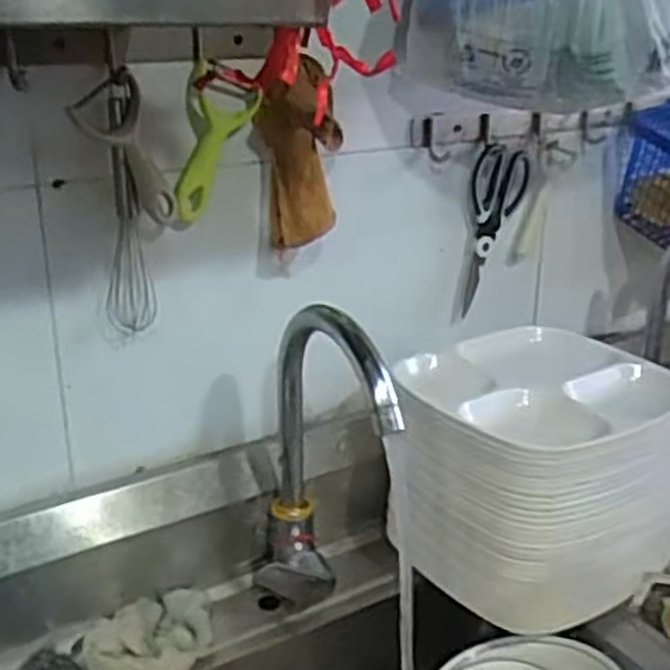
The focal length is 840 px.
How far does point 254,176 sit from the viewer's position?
0.789 meters

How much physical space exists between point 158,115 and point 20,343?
22.5 cm

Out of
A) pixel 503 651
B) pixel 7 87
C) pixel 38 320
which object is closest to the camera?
pixel 7 87

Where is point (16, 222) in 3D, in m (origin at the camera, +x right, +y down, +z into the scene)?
(-0.258, -0.091, 0.679)

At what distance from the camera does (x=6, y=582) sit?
28.07 inches

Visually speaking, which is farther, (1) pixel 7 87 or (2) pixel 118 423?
(2) pixel 118 423

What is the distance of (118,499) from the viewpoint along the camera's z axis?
0.767 metres

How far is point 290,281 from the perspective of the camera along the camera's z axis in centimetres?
84.7

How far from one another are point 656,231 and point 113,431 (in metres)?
0.688

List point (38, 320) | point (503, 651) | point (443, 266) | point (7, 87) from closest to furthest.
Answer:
point (7, 87), point (38, 320), point (503, 651), point (443, 266)

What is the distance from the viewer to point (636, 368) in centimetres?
86.0

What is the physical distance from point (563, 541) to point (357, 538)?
0.254 meters

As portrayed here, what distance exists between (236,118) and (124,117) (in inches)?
4.16

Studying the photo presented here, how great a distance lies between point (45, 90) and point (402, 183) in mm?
387

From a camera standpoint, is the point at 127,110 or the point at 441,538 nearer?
the point at 127,110

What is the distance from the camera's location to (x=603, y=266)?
3.712 feet

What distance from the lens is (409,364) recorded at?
842 mm

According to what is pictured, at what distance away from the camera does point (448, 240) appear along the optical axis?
0.966m

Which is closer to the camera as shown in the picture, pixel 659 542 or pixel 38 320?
pixel 38 320

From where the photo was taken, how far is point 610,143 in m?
1.031

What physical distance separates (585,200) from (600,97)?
324 mm

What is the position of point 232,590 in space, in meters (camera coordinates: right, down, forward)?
(-0.101, 0.252, 0.833)

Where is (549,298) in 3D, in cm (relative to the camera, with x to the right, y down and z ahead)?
(29.0, -4.9, 114.5)
